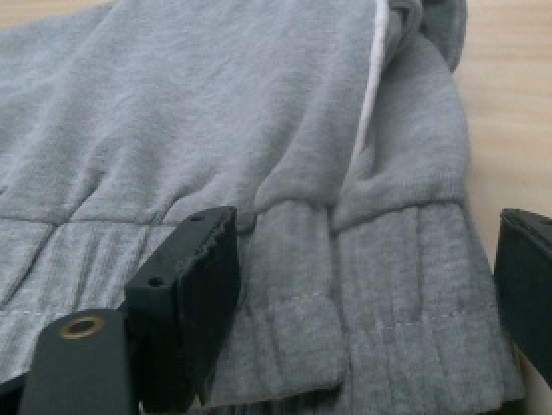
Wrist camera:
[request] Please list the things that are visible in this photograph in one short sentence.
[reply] The photograph shows a grey garment, a light wood-like surface and the black jaws of a gripper.
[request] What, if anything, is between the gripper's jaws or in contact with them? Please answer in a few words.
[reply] Grey fabric with a gathered band.
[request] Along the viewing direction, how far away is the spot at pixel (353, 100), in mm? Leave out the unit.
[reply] 125
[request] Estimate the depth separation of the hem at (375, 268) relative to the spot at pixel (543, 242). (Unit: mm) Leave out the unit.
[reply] 24
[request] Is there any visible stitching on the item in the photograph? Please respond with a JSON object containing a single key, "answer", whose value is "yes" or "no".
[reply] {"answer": "yes"}
